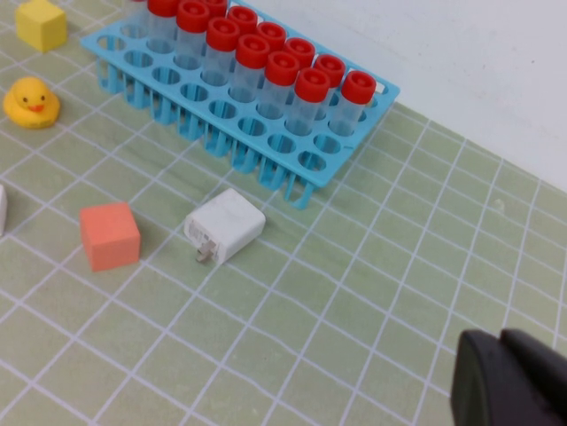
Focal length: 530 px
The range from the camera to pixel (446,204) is 55.8 cm.
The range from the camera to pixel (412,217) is 53.3 cm.
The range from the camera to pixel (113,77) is 52.3 cm.
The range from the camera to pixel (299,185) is 51.3 cm.
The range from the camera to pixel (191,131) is 51.5 cm.
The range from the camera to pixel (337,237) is 49.2 cm.
